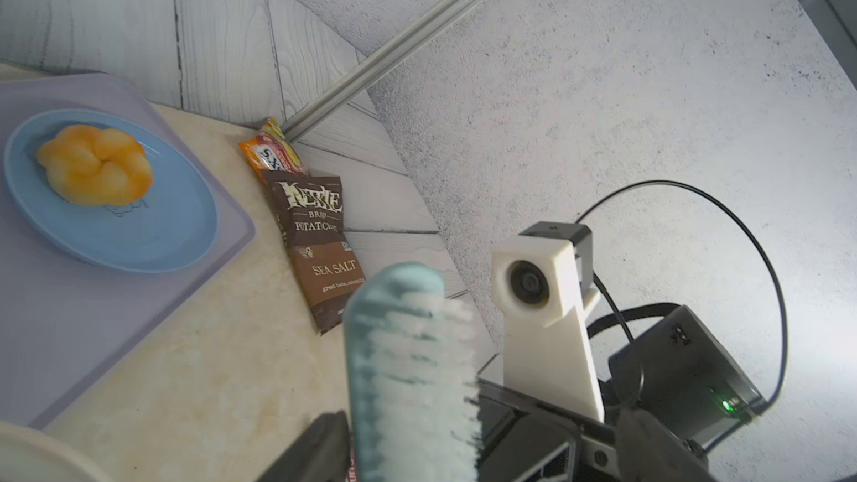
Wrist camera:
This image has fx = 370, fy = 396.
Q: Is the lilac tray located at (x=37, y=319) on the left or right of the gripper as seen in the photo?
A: Left
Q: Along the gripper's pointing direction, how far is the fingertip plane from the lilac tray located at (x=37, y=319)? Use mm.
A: 182 millimetres
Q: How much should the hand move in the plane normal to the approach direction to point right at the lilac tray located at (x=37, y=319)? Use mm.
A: 372 millimetres left, then 135 millimetres down
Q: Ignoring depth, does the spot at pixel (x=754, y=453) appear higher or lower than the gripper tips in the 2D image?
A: Lower
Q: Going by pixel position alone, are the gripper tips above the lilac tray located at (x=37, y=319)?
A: No
